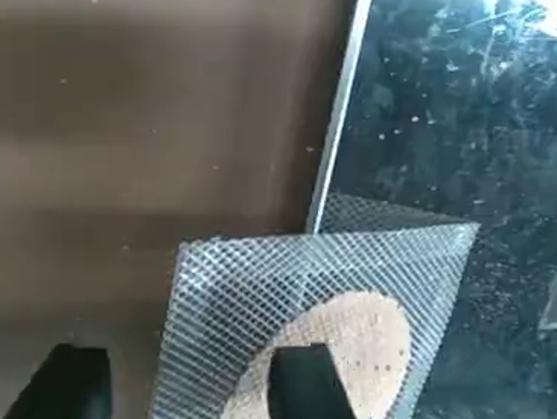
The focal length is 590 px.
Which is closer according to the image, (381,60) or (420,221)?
(381,60)

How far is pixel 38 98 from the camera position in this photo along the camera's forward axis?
0.148 metres

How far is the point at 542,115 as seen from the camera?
0.213 meters

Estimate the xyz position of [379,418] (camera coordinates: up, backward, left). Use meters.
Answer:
(-0.077, -0.224, -0.037)

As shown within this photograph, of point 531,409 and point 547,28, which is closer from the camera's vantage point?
point 547,28

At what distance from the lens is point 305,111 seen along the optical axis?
0.178 meters

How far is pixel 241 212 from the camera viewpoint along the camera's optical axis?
18.3cm

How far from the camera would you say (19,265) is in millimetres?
163

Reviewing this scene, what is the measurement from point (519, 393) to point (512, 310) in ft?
0.155

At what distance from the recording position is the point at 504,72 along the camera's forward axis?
0.200 m

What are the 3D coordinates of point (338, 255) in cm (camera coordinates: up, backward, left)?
(-1.3, -17.7, -1.7)

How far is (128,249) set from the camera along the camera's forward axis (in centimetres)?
17.3

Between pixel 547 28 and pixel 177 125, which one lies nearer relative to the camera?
pixel 177 125

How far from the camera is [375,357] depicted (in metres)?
0.207

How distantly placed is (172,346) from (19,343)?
5.5 cm

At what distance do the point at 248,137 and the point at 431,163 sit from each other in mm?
67

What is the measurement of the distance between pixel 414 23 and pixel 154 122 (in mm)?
85
